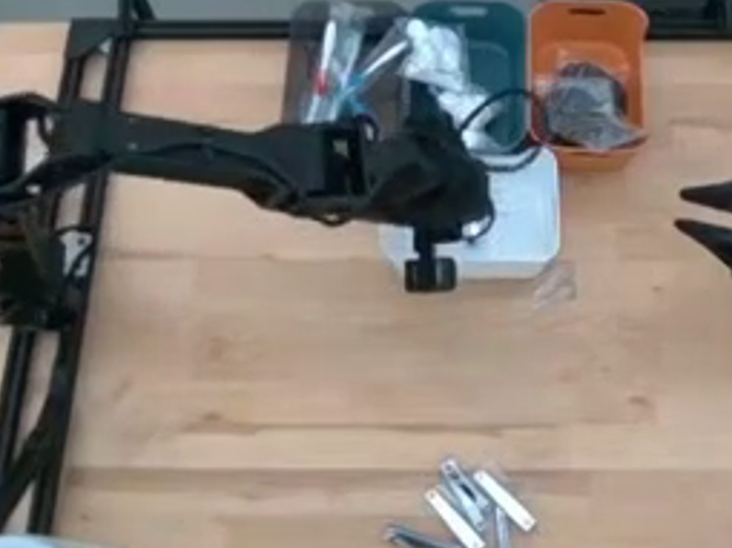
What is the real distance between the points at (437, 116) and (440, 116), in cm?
0.3
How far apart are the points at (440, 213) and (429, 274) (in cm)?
6.8
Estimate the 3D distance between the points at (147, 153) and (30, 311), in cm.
33.0
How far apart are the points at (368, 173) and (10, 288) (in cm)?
38.8
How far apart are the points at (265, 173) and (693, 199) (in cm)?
41.5
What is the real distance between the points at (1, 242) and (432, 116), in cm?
41.4
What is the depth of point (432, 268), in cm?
89.0
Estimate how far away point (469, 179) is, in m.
0.858
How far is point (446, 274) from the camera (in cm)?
88.8
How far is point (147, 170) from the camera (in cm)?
72.2
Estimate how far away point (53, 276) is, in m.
0.905
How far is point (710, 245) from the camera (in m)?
0.874
